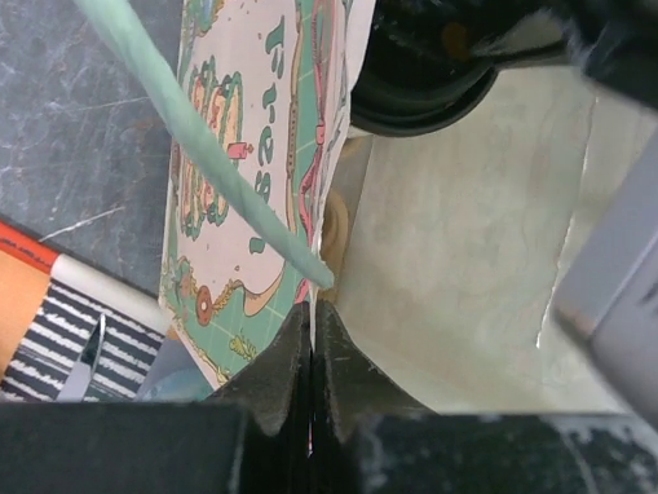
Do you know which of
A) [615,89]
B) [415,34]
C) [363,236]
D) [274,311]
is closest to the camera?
[615,89]

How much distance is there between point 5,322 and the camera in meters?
0.36

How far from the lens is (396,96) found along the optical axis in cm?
18.9

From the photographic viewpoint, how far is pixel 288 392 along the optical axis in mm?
83

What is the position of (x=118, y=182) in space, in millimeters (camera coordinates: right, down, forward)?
(-158, -48, 376)

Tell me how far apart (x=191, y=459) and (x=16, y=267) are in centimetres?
39.6

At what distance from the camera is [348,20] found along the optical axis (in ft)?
0.38

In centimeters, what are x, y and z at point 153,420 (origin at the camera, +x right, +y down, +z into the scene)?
(-1.2, 1.1, 3.3)

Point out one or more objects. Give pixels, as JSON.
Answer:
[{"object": "flat green handle", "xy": [157, 79]}, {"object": "bag", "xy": [246, 158]}]

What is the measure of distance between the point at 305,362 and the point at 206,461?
0.230 ft

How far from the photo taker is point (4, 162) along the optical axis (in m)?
0.37

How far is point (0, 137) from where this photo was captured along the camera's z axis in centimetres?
36.5

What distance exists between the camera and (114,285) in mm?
367

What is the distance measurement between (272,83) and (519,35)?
0.08 metres

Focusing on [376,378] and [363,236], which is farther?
[363,236]

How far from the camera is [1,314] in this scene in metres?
0.36

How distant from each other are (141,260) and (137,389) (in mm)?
97

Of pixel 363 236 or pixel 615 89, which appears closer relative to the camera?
pixel 615 89
